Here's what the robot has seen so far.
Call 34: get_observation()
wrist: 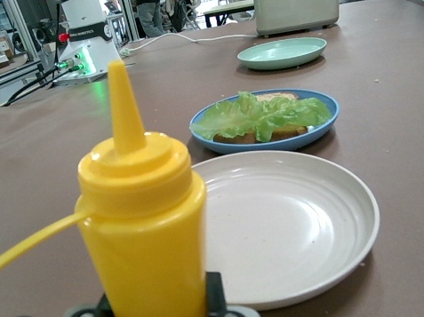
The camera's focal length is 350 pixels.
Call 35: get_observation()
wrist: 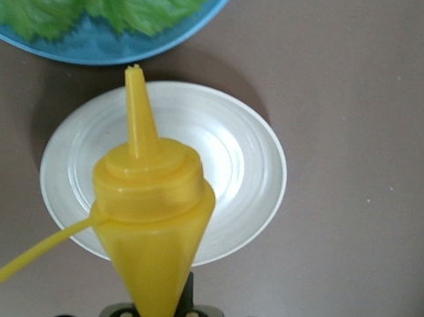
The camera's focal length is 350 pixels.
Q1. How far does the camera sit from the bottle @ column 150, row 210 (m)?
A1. 0.105

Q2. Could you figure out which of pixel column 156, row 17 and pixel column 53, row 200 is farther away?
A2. pixel column 53, row 200

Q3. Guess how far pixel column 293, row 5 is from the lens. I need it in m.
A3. 0.236

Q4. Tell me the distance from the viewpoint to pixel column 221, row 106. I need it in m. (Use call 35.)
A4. 0.255

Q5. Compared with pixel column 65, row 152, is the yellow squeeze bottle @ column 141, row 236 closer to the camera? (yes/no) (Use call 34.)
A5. Yes.

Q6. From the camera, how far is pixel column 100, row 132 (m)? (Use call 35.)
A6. 0.261

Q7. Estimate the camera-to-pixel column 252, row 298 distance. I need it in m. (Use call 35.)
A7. 0.441

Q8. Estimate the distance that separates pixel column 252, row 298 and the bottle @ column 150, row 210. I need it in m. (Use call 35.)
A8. 0.381

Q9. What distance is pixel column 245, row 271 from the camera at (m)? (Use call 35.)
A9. 0.404

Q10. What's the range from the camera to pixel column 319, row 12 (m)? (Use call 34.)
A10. 1.045

